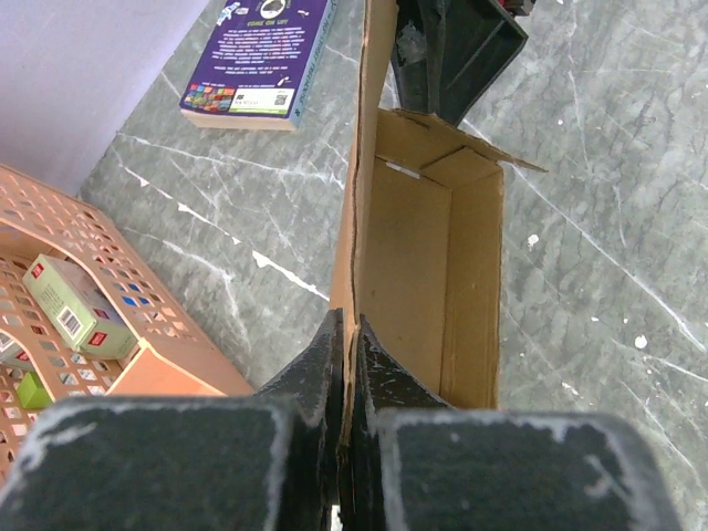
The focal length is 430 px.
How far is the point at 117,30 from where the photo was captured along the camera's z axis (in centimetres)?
49.2

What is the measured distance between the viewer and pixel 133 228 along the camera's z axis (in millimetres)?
464

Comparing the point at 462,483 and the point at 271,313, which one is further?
the point at 271,313

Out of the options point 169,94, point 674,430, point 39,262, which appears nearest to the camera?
point 674,430

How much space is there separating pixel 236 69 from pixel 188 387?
319 millimetres

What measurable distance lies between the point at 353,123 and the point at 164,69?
28.5cm

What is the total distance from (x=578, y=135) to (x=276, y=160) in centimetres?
26.3

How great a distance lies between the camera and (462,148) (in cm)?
27.5

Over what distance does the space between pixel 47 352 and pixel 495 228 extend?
14.44 inches

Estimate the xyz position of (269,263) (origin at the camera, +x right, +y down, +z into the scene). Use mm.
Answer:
(-75, -4, 388)

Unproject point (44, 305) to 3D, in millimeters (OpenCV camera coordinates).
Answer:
(-277, 34, 385)

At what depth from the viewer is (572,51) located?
13.58 inches

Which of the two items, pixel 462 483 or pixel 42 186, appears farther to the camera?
pixel 42 186

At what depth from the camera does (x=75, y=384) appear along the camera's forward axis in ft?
1.13

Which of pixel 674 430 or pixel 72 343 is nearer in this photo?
pixel 674 430

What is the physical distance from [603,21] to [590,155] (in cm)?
12.1

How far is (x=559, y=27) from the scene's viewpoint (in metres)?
0.36

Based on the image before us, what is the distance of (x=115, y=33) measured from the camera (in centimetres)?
49.2

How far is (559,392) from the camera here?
0.28 metres

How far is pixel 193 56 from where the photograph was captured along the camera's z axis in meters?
0.51

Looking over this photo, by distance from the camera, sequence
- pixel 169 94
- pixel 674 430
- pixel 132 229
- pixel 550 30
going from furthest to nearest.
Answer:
pixel 169 94, pixel 132 229, pixel 550 30, pixel 674 430

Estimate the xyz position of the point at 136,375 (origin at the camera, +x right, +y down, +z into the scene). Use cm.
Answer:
(-15.4, 7.6, 30.6)

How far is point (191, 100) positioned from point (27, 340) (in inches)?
10.65
